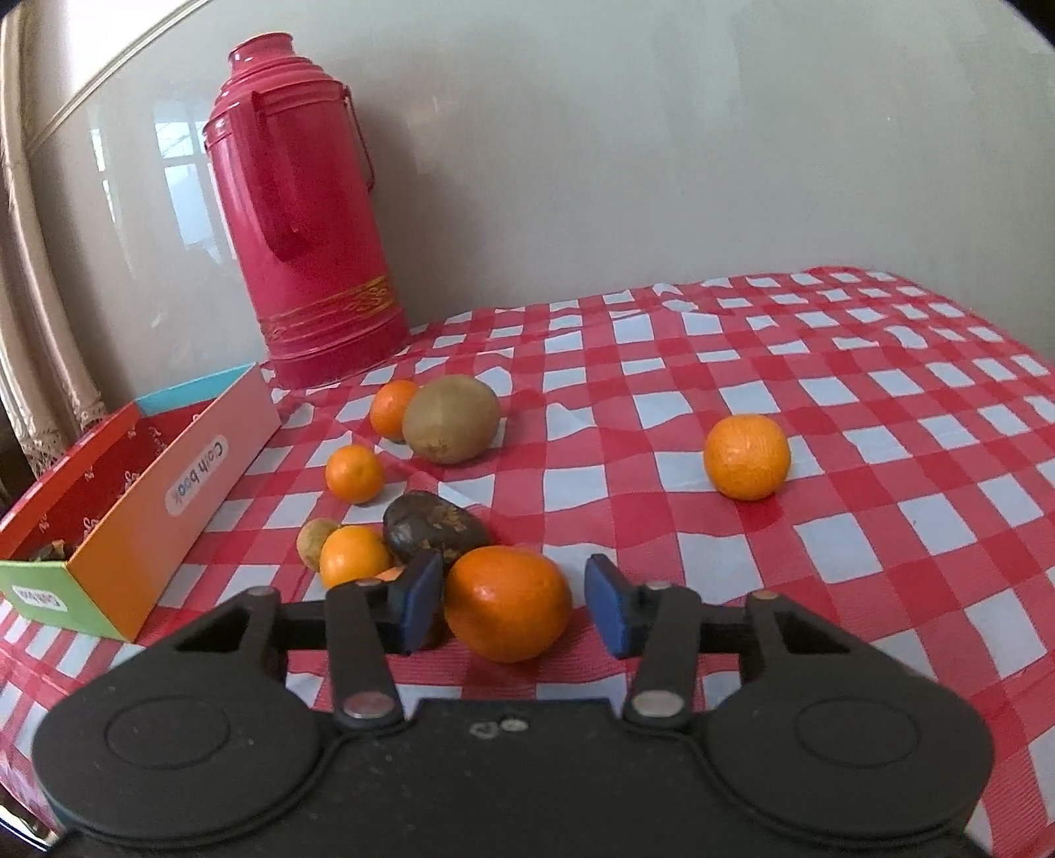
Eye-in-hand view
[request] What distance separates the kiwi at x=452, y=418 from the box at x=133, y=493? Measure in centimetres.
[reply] 18.2cm
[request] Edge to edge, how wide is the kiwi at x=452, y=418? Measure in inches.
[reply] 1.9in
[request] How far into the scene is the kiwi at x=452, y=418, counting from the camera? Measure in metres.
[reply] 0.250m
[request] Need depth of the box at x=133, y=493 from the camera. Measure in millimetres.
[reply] 203mm
